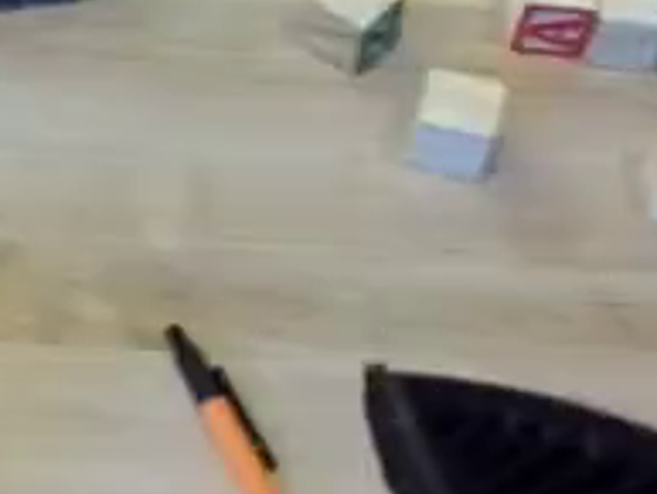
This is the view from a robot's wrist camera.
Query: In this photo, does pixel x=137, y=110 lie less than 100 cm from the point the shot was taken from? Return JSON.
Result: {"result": true}
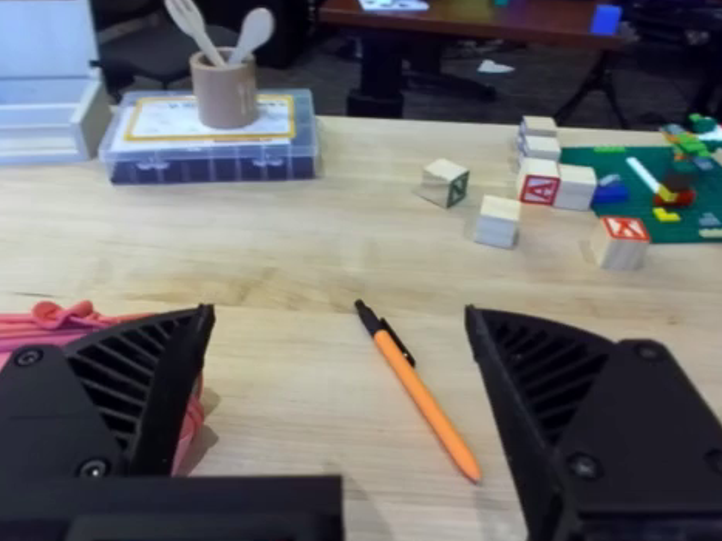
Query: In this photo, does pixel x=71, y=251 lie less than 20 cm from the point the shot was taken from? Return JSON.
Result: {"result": false}
